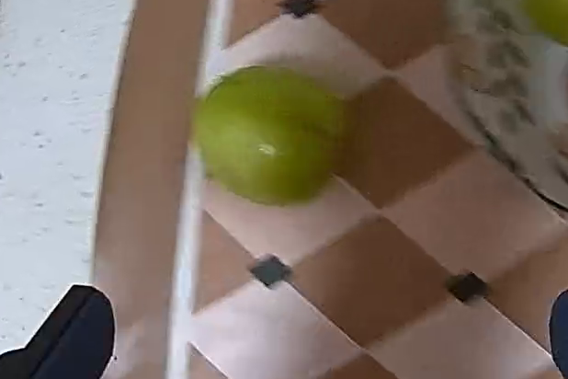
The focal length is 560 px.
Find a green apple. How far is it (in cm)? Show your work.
Pixel: (271, 135)
Edge pixels: (193, 115), (340, 152)
Apparent span = sqrt((340 - 193)**2 + (152 - 115)**2) = 152 px
Physical span ~ 5.6 cm
Distance = focal length * physical span / apparent span = 560 * 5.6 / 152 = 20.6 cm
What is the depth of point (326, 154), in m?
0.20
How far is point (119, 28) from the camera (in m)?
0.26
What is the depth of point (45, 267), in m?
0.24
